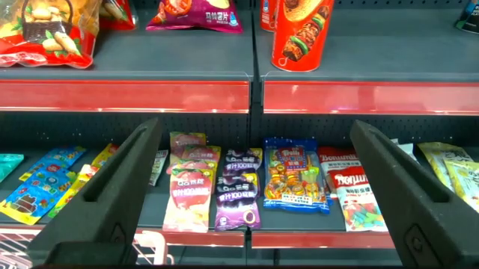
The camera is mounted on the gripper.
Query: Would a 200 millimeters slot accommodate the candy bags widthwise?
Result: Yes
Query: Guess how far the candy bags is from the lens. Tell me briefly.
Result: Roughly 624 millimeters from the viewpoint.
